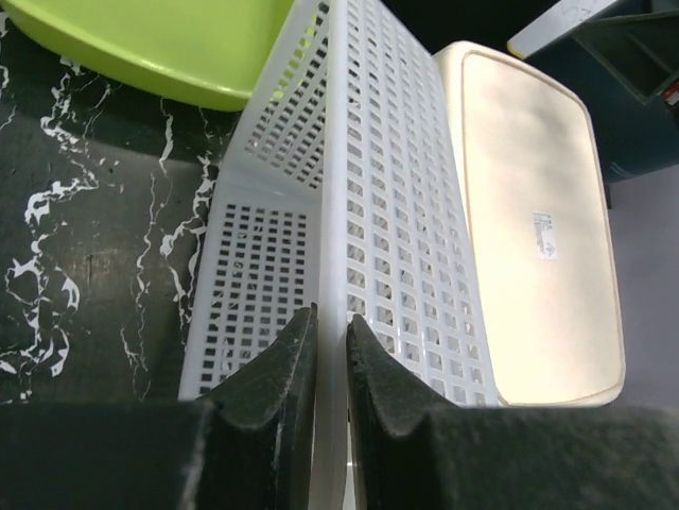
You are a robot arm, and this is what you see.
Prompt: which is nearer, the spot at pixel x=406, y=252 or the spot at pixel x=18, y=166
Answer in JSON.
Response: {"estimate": "spot at pixel x=406, y=252"}

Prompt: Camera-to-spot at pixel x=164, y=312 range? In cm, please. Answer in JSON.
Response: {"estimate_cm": 41.2}

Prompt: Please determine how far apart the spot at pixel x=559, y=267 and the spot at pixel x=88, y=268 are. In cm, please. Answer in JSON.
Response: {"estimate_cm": 42.1}

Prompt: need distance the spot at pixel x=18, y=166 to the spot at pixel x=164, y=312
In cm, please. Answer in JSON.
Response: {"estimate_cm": 16.8}

